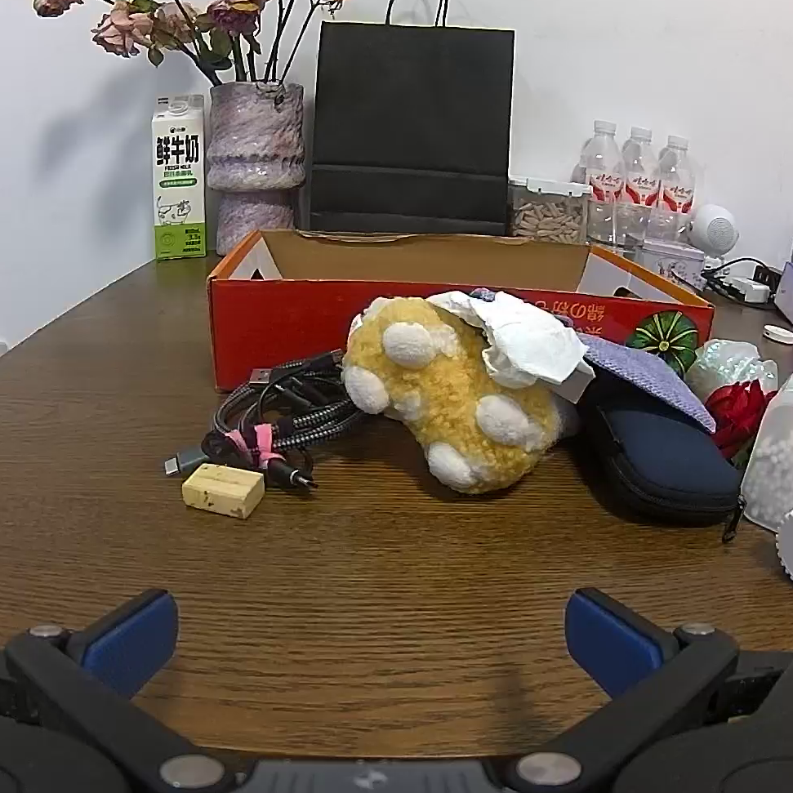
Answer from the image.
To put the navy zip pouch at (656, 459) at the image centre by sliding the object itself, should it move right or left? left
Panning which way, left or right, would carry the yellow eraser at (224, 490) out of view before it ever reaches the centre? right
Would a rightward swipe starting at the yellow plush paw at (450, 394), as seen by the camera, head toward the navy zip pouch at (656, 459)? yes
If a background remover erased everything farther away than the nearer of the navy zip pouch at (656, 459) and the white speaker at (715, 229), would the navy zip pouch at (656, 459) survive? yes
